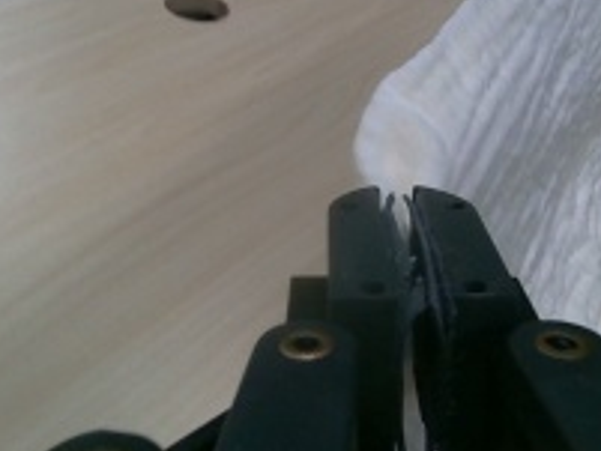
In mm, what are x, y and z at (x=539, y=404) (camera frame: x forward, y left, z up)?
(62, -23, -17)

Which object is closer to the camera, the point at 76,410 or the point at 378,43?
the point at 76,410

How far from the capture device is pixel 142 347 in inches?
11.11

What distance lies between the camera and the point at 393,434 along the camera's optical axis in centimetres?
8.0

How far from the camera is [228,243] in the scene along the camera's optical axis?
332 mm

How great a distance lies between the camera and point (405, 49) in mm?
507

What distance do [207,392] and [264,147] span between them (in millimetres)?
165

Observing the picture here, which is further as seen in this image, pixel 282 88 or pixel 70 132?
pixel 282 88

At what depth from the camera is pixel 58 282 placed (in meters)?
0.30

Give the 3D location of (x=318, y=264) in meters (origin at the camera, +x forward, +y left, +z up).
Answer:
(0.334, -0.010, -0.020)

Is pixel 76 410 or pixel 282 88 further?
pixel 282 88

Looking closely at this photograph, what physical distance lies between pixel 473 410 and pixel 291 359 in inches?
0.98

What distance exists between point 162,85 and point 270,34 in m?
0.11

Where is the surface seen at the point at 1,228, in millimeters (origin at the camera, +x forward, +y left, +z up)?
(312, 140, -1)

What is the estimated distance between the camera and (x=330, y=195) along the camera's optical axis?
14.62 inches

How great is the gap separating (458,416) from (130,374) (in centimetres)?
21.6

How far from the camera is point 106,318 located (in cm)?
28.9

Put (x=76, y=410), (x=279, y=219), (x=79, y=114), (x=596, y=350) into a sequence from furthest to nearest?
(x=79, y=114)
(x=279, y=219)
(x=76, y=410)
(x=596, y=350)

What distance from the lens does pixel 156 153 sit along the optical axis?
1.208 feet

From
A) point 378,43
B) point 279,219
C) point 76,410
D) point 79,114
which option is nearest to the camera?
point 76,410

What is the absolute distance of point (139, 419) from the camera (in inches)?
10.24

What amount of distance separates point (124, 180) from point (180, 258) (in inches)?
2.39

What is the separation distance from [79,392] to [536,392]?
23.4 cm
